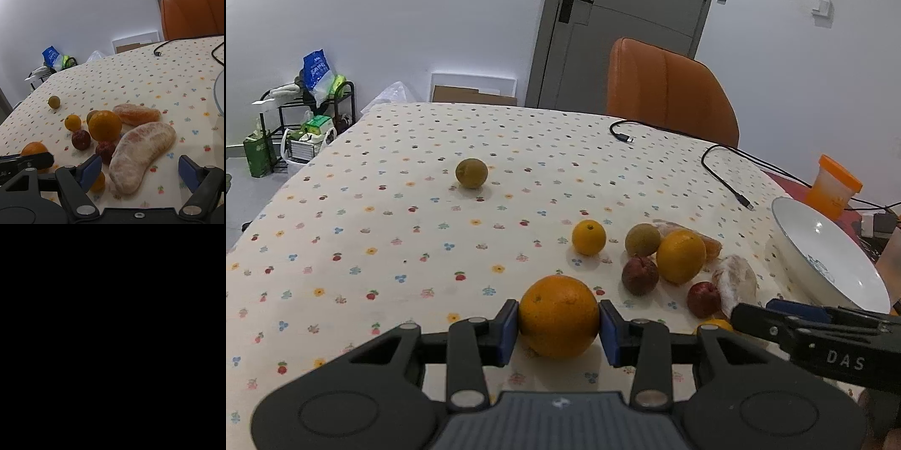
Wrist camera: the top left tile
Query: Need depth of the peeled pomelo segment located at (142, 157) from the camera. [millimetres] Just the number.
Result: 167
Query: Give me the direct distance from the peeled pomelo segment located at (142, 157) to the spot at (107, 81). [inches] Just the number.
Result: 9
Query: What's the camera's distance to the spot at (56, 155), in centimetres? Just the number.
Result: 24
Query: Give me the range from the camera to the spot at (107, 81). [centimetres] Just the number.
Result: 37
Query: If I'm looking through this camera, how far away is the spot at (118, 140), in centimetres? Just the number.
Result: 21
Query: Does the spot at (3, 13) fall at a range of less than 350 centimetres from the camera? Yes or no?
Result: Yes
